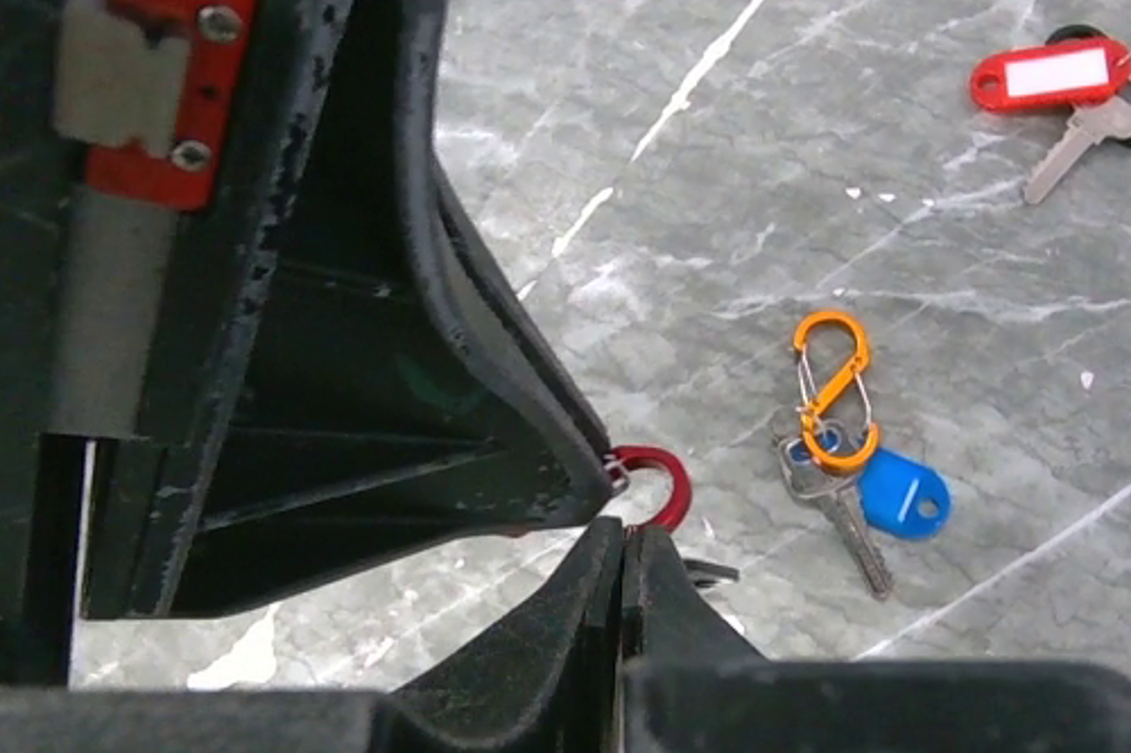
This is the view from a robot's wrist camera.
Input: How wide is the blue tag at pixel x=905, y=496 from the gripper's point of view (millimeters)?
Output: From the image, the width of the blue tag at pixel x=905, y=496 is estimated at 27 millimeters.
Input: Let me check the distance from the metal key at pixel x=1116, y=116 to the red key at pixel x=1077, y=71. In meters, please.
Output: The distance separating the metal key at pixel x=1116, y=116 and the red key at pixel x=1077, y=71 is roughly 0.019 meters.
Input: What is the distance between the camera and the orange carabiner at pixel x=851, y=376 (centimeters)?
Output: The distance from the camera to the orange carabiner at pixel x=851, y=376 is 27.0 centimeters.
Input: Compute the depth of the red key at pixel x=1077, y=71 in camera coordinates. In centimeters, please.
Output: Relative to the camera, the red key at pixel x=1077, y=71 sits at a depth of 28.2 centimeters.
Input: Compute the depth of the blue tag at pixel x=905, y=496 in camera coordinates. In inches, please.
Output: Seen from the camera, the blue tag at pixel x=905, y=496 lies at a depth of 10.3 inches.
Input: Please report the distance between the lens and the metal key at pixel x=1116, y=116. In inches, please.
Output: The metal key at pixel x=1116, y=116 sits 11.1 inches from the camera.
